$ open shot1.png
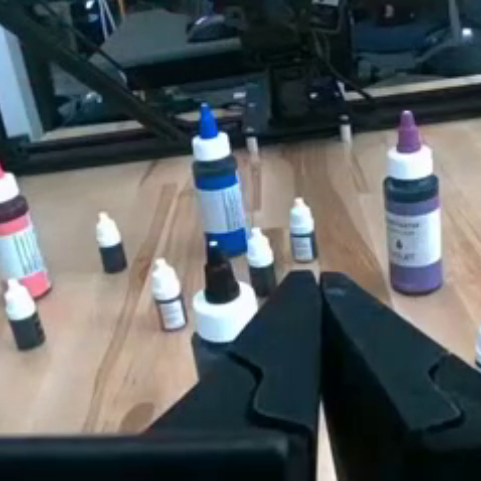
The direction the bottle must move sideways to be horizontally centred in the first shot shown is left.
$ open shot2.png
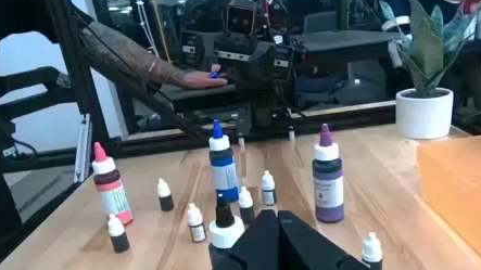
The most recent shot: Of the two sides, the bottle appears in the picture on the right.
